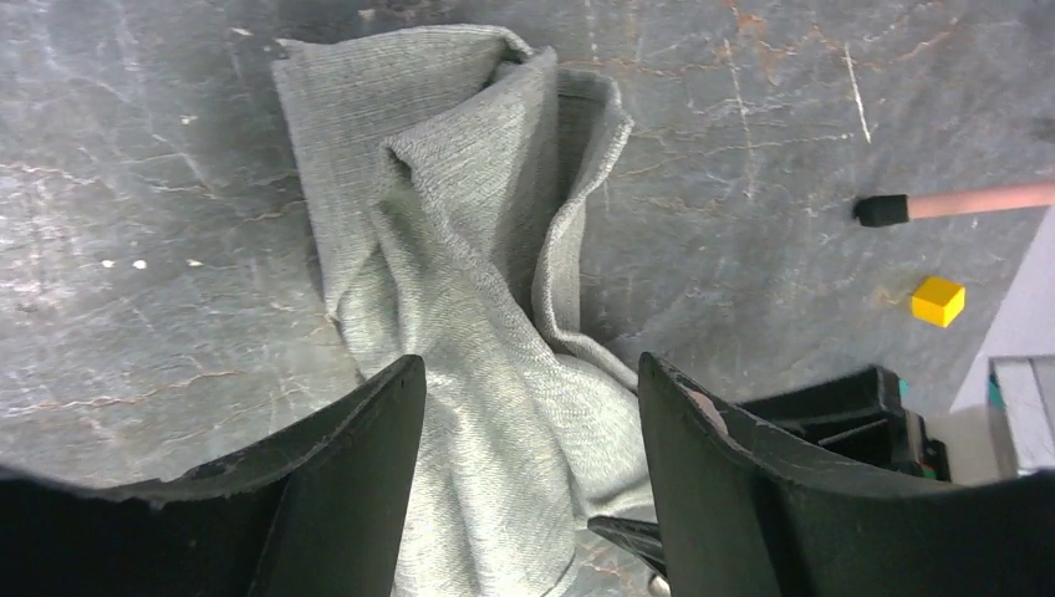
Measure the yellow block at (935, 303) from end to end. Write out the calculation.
Real size ~ 3.5 cm
Opposite edges: (929, 322), (945, 280)
Size in the image = sqrt((945 - 929)**2 + (322 - 280)**2) = 45 px
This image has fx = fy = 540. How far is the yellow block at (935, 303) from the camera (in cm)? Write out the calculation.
Distance from the camera = focal length * real size / size in the image = 540 * 3.5 / 45 = 42.0 cm
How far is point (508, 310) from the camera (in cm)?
17.1
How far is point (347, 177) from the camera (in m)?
0.15
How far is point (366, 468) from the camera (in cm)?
9.8
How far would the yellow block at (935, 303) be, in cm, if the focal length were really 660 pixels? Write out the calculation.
Distance from the camera = focal length * real size / size in the image = 660 * 3.5 / 45 = 51.3 cm
